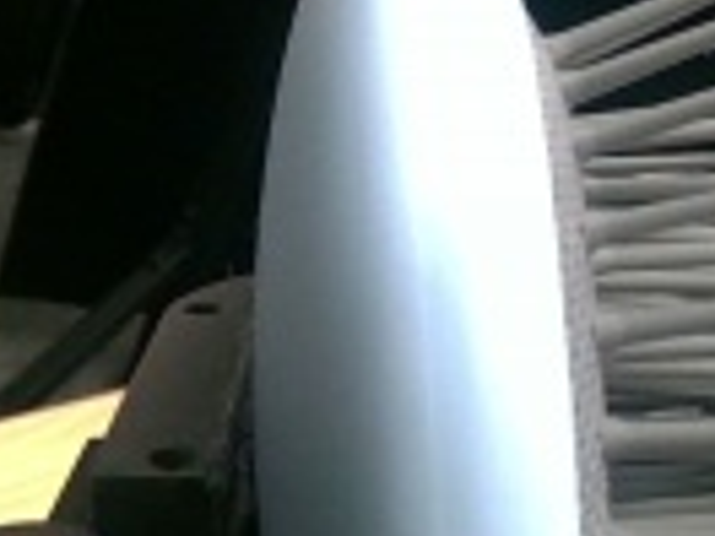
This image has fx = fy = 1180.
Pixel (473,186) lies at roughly 73 mm from the camera.
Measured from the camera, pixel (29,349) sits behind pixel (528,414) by 1777 mm.
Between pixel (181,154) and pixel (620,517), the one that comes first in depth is pixel (620,517).
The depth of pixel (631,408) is 89 mm.
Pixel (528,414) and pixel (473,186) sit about 14 mm from each other.
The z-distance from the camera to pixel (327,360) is 72 mm.
